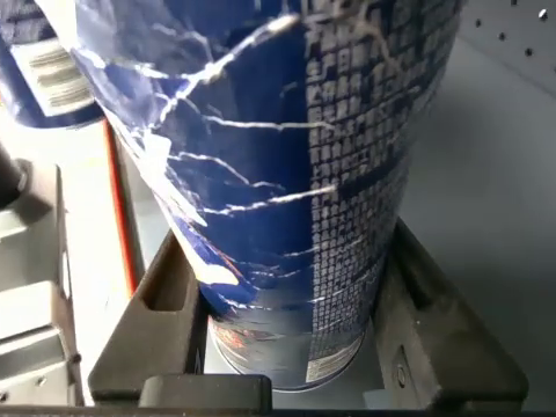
1. Distance from camera to the surface at 48,389: does it exceed 20cm?
(A) No (B) Yes
B
2. Distance from camera to the surface at 549,249: does it exceed 9cm?
(A) No (B) Yes
B
3. Distance from camera to the surface at 468,31: does it exceed 21cm?
(A) Yes (B) No
A
4. Distance from camera to the surface at 322,373: does it exceed 4.9cm?
(A) Yes (B) No
A
5. Distance from camera to the surface at 35,282: does it exceed 60cm?
(A) No (B) Yes
A
6. Distance from camera to the surface at 528,147: does it exceed 60cm?
(A) No (B) Yes
A
